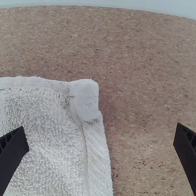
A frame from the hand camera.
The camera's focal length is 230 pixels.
**does the spot at (x=62, y=115) exceed 67 mm in distance from the camera
Yes or no?**
yes

**What is the depth value of the towel at (x=44, y=126)? Use millimetres.**
125 mm

**How far from the camera would you say the spot at (x=79, y=77) is? Use millimetres.**
130 mm

**Less than 300 mm between the lens and the spot at (x=79, y=179)? Yes or no?**
yes

**Compute the norm of the vector from the spot at (x=38, y=97) to the towel at (x=44, y=126). Use millimetres.**
17 mm

**I want to know how far the spot at (x=143, y=183) is from the camera. Use millimetres.**
121 mm

**the camera and the spot at (x=38, y=97) less than 300 mm apart? Yes or no?**
yes

